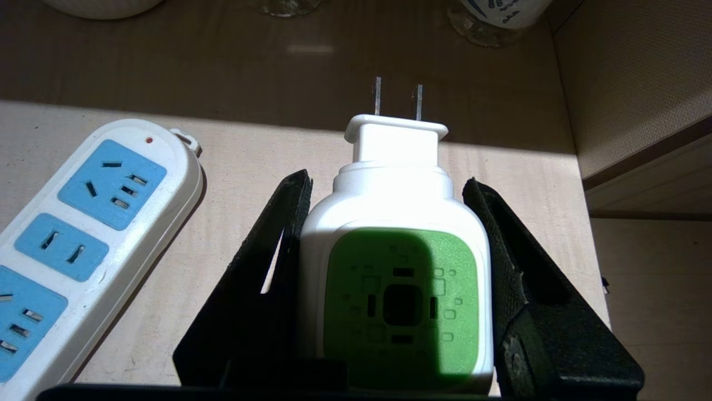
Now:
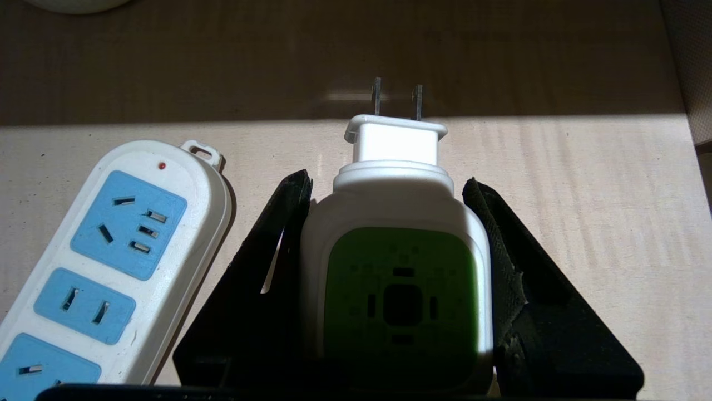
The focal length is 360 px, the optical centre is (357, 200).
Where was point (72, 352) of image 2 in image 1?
[43, 285]
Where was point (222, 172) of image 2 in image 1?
[198, 158]
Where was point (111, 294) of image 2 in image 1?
[88, 239]
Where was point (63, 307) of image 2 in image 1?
[42, 246]
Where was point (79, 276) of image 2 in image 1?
[61, 221]
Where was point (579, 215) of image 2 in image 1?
hidden
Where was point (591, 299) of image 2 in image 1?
hidden
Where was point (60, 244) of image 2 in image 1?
[49, 194]
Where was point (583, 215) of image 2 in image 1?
hidden
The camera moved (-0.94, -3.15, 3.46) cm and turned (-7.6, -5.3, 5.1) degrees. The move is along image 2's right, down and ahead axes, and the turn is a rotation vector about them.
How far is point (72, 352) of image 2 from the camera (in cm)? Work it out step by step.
Match in image 1: (43, 285)
Lens distortion: small
With the camera's turn undone = (43, 285) rotated by (7.6, 5.3, -5.1) degrees = (110, 255)
Parallax in y = 255 − 352 = -97 px
Pixels from centre = 255 − 200 = 55 px
Depth = (focal length × move down − pixels from centre × move ahead) / parallax = (360 × (-3.15) − 55 × 3.46) / (-97) = (-1134 − 190.3) / (-97) = -1324.3 / (-97) = 13.7 cm
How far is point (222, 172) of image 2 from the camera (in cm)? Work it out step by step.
Match in image 1: (198, 158)
Lens distortion: small
With the camera's turn undone = (198, 158) rotated by (7.6, 5.3, -5.1) degrees = (228, 124)
Parallax in y = 124 − 172 = -48 px
Pixels from centre = 124 − 200 = -76 px
Depth = (focal length × move down − pixels from centre × move ahead) / parallax = (360 × (-3.15) − (-76) × 3.46) / (-48) = (-1134 − (-262.96)) / (-48) = -871.04 / (-48) = 18.1 cm
